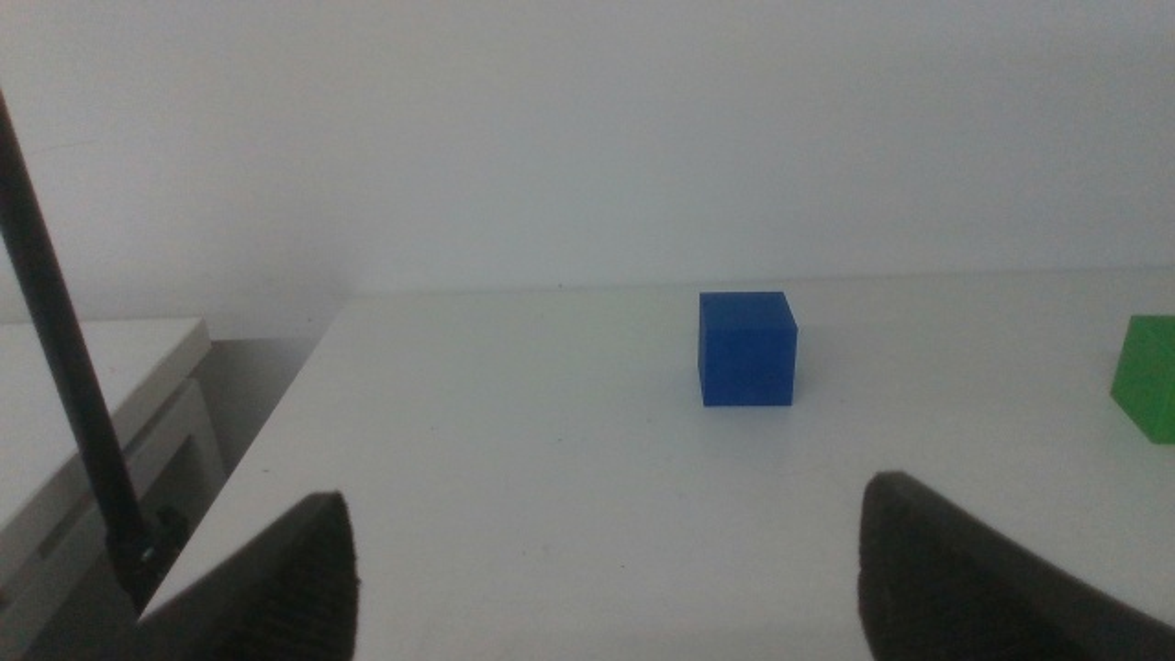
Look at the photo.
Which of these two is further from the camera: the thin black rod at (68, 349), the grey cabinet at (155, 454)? the grey cabinet
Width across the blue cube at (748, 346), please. 53 mm
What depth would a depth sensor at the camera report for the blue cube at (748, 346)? 464 mm
